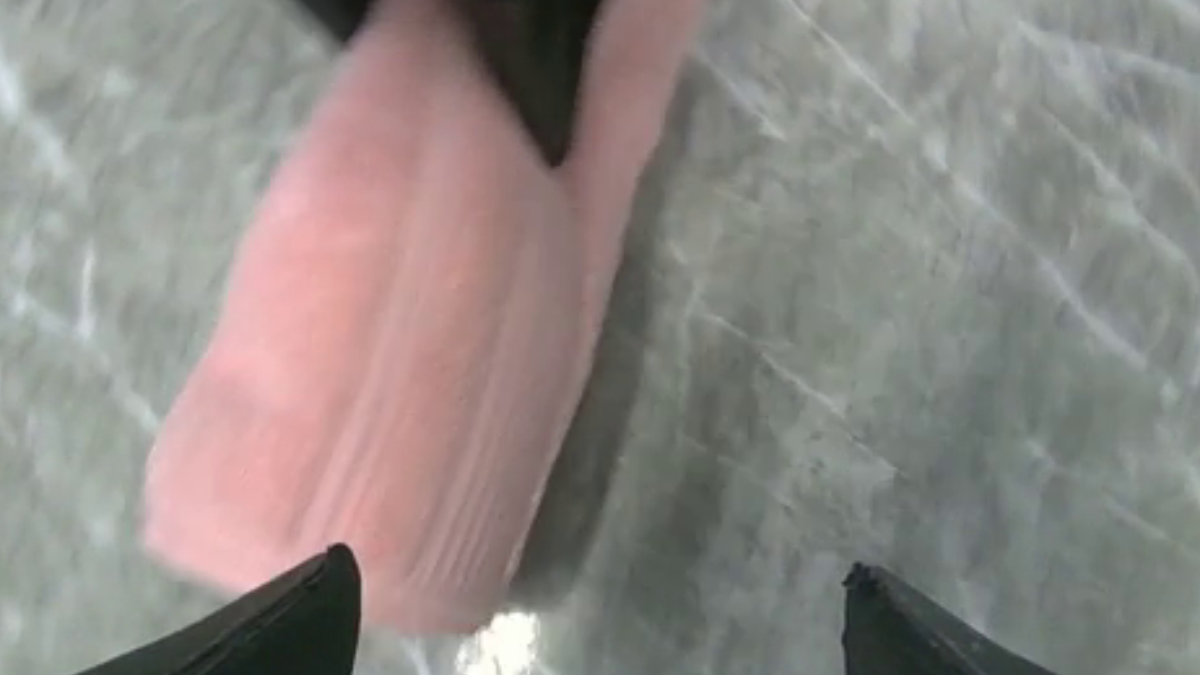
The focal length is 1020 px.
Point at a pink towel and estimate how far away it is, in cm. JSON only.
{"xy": [380, 398], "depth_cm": 19.5}
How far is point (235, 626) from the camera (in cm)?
11.2
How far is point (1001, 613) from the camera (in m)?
0.268
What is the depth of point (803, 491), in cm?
27.4
